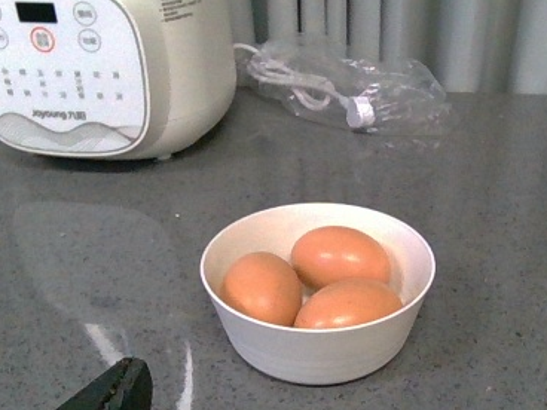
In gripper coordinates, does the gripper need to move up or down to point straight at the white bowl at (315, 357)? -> It's down in the gripper's frame.
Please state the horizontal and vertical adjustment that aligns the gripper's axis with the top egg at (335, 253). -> It's 0.6 cm left and 9.8 cm down.
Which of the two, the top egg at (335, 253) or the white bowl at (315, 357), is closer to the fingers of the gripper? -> The white bowl is nearer.
